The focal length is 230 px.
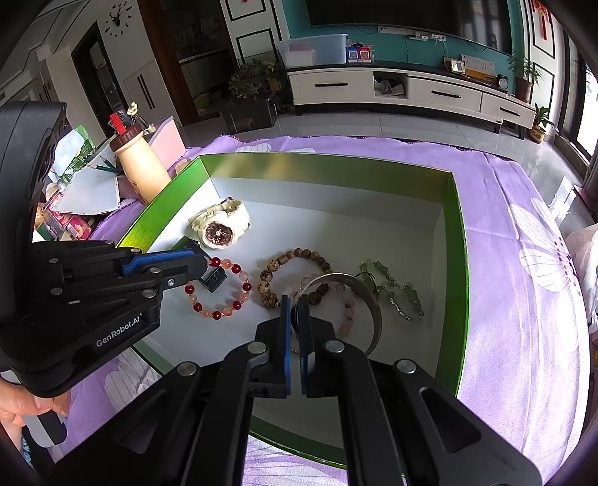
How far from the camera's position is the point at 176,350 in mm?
175

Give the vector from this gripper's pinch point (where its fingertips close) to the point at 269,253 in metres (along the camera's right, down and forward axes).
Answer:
(-0.027, -0.026, 0.097)

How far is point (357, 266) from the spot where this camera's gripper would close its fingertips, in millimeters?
89

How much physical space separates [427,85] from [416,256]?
1.63 metres

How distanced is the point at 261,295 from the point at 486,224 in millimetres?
258

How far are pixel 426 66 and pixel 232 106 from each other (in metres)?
1.53

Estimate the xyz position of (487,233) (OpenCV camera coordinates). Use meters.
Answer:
(0.213, -0.012, 0.190)

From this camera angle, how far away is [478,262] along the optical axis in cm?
17.3

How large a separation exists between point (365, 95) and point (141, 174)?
156.5 cm

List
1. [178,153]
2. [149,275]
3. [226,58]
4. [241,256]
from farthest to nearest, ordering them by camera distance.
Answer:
[226,58], [178,153], [241,256], [149,275]

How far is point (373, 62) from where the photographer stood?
1.19 m

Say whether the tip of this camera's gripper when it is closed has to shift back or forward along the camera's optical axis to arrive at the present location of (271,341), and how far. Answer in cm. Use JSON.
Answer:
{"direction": "back", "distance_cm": 4.2}

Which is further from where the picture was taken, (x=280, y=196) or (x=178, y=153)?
(x=178, y=153)

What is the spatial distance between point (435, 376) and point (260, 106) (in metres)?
1.70

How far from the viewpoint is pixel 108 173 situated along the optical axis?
34.1 cm

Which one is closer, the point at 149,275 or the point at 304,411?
the point at 149,275

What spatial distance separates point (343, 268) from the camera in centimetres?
19.9

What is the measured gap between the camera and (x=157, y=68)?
1573 millimetres

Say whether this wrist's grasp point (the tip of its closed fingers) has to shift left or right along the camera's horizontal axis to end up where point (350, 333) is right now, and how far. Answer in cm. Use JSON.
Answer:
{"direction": "right", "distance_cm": 4.0}

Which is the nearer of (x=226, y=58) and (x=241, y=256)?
(x=241, y=256)

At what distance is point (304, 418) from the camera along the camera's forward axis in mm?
127

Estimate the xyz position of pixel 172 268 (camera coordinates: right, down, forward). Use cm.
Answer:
(-7.9, 1.6, 13.3)

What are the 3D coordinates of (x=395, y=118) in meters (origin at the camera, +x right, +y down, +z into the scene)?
(0.714, -0.885, 1.348)

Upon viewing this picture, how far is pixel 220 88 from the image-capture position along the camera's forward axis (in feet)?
8.70

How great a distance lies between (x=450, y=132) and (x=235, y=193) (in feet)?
5.25

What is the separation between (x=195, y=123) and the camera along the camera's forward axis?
2170 millimetres

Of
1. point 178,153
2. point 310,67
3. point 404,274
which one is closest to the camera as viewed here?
point 404,274
